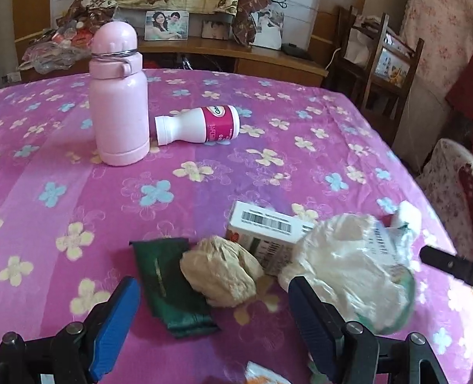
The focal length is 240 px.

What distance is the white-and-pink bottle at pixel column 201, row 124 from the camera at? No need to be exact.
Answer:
296 mm
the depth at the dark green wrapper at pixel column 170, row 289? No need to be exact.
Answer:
152 mm
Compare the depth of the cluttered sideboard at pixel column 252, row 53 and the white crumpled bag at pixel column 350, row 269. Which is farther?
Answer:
the cluttered sideboard
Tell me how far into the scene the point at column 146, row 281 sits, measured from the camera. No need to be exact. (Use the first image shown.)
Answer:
157 mm
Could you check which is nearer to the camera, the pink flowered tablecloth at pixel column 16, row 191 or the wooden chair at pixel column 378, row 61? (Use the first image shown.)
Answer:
the pink flowered tablecloth
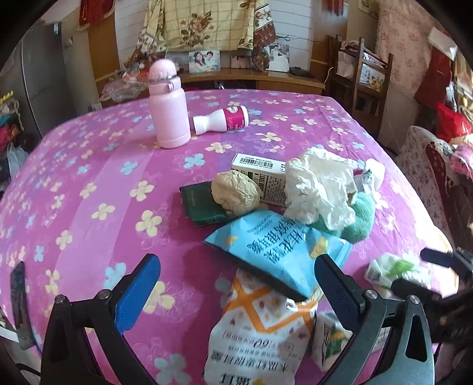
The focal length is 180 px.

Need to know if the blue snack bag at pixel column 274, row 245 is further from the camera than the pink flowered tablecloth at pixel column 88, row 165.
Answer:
no
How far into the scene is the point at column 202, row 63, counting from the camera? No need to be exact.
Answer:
1108 mm
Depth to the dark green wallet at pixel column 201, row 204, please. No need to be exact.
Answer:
201 mm
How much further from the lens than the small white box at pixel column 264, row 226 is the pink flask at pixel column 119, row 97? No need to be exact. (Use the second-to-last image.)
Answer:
35 mm
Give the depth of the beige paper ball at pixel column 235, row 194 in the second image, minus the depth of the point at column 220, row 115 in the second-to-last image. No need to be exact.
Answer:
-124 mm
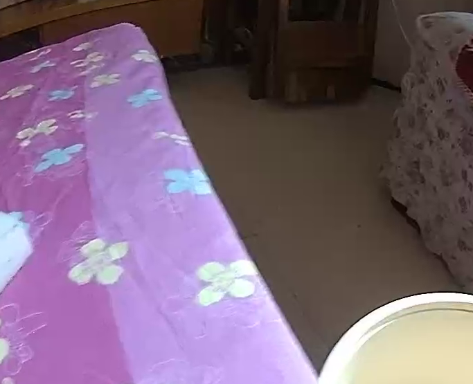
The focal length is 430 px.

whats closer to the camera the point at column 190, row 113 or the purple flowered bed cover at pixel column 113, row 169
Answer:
the purple flowered bed cover at pixel column 113, row 169
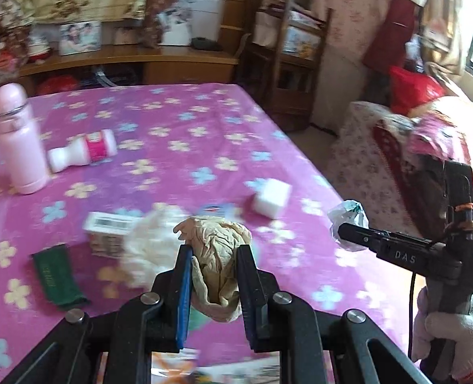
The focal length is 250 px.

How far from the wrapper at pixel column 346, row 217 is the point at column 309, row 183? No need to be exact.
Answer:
197 mm
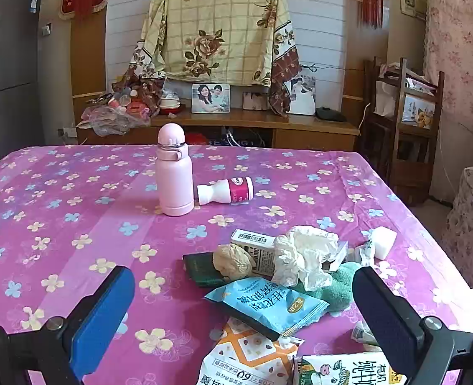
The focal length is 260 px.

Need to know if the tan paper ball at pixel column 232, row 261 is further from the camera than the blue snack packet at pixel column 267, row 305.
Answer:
yes
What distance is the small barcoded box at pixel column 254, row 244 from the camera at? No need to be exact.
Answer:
333 mm
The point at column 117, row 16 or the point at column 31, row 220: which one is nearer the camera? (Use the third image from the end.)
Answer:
the point at column 31, row 220
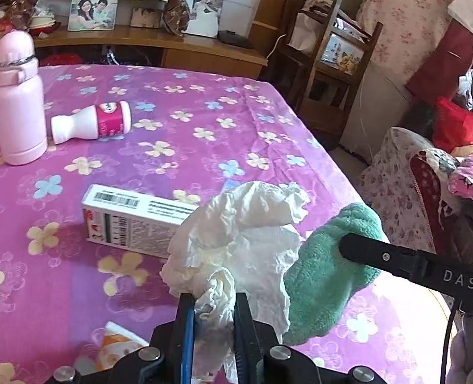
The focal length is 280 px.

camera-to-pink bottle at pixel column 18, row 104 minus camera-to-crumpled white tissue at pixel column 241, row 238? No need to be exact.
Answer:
99 mm
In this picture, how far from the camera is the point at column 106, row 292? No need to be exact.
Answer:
198 mm
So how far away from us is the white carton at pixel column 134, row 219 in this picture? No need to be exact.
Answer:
209 mm
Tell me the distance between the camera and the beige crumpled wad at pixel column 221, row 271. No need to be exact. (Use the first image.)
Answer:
140 mm
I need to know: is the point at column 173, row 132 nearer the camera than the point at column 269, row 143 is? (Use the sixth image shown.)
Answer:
yes
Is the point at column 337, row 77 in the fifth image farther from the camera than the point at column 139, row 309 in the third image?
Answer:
yes
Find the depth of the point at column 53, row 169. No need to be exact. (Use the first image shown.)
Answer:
245 mm
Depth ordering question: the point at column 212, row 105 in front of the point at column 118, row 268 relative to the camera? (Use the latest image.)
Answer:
no
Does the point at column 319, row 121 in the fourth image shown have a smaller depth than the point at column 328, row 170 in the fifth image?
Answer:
no
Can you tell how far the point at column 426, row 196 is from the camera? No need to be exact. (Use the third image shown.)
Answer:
830 mm
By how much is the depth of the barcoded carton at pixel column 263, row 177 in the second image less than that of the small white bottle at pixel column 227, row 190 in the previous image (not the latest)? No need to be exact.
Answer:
297 mm
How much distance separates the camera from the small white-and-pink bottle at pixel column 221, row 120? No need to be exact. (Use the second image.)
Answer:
326 mm
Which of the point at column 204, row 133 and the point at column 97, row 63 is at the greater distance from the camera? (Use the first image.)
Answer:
the point at column 204, row 133
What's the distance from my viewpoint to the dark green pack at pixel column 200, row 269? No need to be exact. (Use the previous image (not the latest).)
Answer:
325 mm
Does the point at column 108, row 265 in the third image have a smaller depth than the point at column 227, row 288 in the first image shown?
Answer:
no
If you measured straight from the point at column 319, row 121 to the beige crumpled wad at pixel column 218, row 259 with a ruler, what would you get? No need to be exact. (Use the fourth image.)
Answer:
1793 mm
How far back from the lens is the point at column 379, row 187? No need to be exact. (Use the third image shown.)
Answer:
1055 mm
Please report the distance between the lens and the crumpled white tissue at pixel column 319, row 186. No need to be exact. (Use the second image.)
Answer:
154 mm
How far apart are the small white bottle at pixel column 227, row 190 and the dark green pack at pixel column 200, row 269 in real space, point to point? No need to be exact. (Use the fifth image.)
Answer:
206 mm
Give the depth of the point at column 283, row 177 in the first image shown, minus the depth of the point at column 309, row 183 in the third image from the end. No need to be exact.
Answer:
-148 mm
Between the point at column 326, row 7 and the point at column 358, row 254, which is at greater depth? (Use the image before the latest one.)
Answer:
the point at column 326, row 7
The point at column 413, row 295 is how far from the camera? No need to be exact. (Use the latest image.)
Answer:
317 mm
